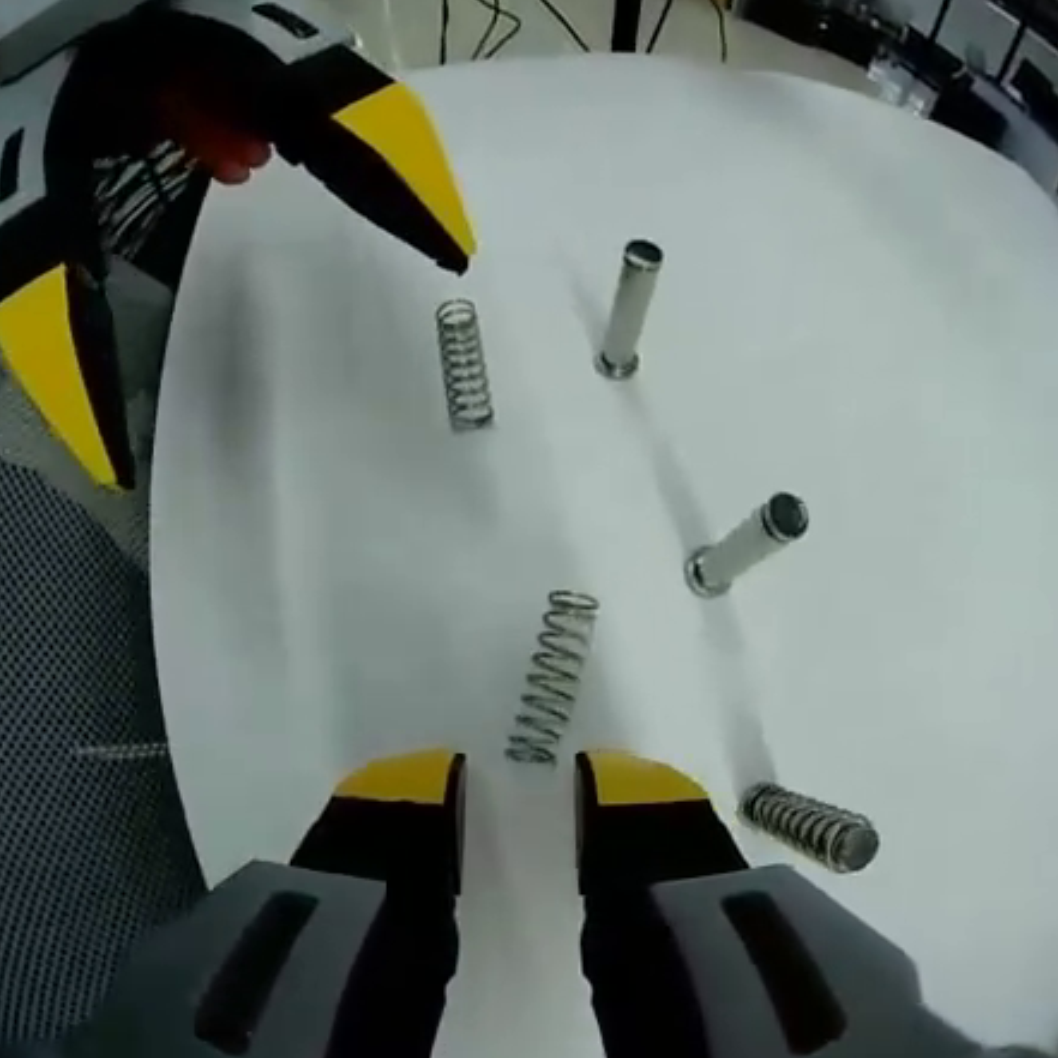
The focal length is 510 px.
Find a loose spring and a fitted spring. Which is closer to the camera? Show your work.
Loose spring: pixel (552, 672), depth ≈ 15.1 cm
Fitted spring: pixel (795, 816), depth ≈ 10.7 cm
Compare the depths: 10.7 < 15.1
Answer: fitted spring
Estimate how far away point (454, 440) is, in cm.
17.7
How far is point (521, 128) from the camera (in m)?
0.248
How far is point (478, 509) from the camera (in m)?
0.168
